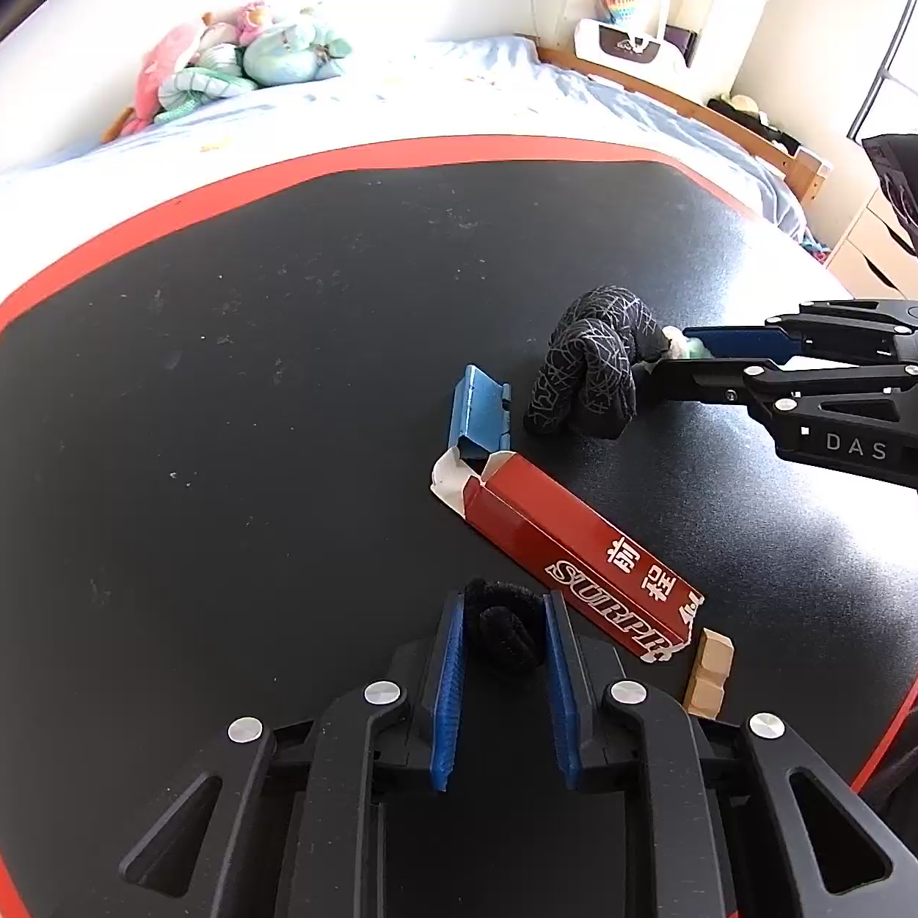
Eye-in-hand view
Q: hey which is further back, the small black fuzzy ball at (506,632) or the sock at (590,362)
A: The sock
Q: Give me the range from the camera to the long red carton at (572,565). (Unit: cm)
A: 13.0 cm
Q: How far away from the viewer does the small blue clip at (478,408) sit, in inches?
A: 5.9 in
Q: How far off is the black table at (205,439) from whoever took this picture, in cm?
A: 14.2 cm
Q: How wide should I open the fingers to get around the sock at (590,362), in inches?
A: 1.3 in
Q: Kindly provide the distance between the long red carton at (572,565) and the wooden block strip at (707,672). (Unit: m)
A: 0.059 m
